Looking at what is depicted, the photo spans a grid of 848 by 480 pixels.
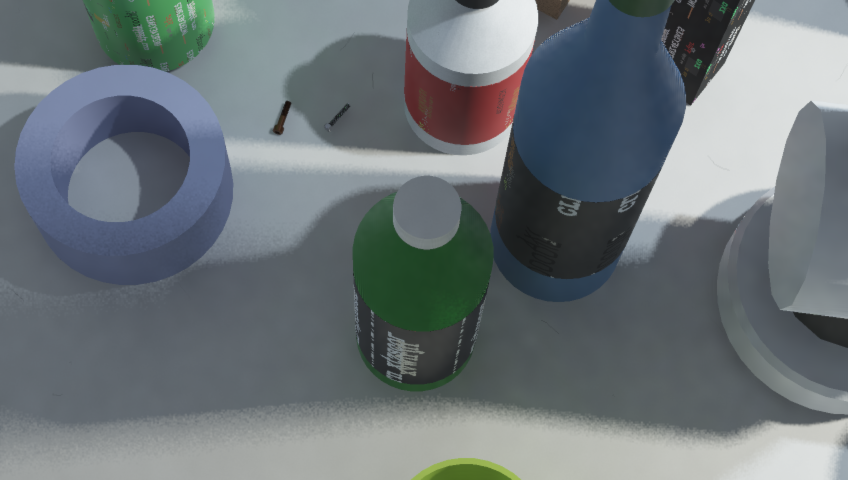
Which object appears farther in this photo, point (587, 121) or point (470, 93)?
point (470, 93)

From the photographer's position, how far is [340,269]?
821mm

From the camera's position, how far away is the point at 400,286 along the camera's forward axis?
663mm

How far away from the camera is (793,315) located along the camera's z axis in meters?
0.783

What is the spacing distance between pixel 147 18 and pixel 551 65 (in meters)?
0.268

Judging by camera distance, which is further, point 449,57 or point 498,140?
point 498,140

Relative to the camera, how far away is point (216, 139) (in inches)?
31.29

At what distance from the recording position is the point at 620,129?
0.626 meters

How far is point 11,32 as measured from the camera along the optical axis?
2.847ft

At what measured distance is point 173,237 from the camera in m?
0.774

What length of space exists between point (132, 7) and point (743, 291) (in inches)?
14.44

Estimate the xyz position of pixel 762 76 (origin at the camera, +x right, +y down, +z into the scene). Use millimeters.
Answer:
(205, -99, 873)

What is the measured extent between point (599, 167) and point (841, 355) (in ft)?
0.719

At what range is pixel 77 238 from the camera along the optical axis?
30.38 inches

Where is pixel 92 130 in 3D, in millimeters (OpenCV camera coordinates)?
(-190, -63, 827)

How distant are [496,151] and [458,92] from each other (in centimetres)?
8.5

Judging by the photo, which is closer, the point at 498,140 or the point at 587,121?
the point at 587,121
